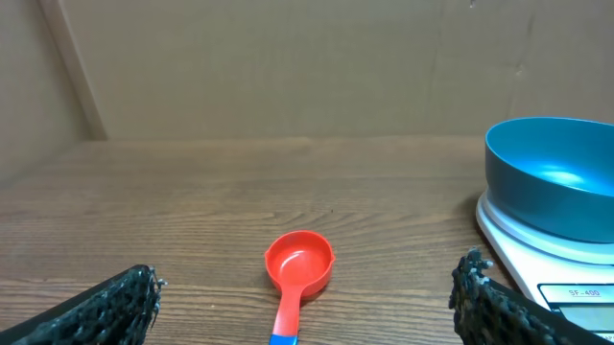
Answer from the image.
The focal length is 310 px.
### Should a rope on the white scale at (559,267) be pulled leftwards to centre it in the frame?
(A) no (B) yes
B

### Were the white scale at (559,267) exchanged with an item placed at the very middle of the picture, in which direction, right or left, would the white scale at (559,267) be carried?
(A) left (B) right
A

